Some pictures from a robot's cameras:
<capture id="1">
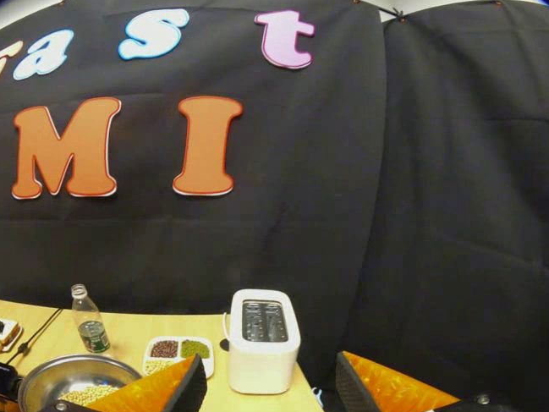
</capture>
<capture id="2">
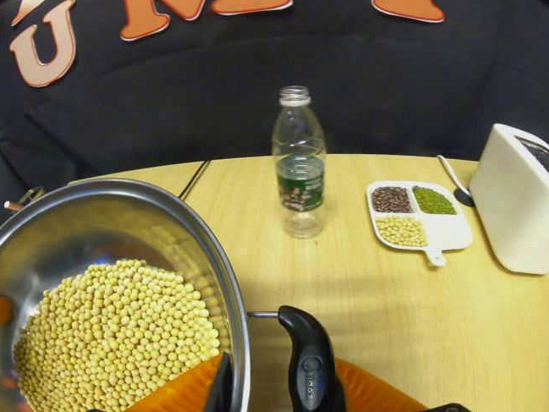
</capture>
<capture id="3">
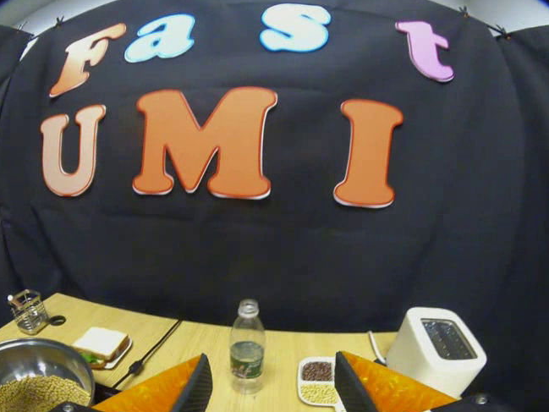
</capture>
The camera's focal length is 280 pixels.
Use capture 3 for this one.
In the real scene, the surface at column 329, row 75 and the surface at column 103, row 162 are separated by 595mm, point to point.
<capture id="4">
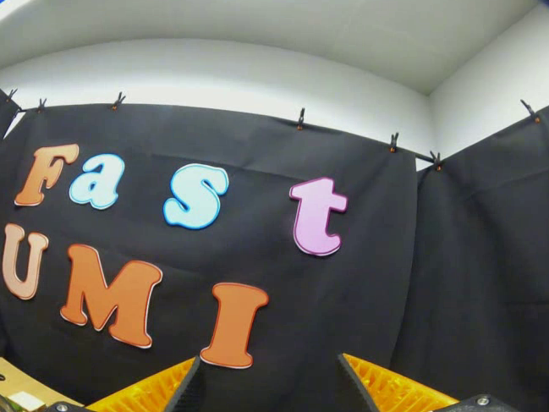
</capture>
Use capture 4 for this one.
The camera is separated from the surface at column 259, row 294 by 569mm.
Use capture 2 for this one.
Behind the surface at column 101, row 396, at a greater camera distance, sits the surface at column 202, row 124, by 462mm.
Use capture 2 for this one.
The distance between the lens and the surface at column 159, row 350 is 151mm.
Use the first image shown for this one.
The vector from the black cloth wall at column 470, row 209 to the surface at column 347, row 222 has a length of 386mm.
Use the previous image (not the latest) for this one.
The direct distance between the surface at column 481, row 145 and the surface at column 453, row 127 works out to 87mm.
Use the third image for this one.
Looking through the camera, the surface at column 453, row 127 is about 508mm away.
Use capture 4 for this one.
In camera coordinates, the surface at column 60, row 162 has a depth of 652mm.
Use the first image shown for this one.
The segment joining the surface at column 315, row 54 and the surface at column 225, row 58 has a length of 252mm.
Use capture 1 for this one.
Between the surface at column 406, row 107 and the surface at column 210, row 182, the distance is 655mm.
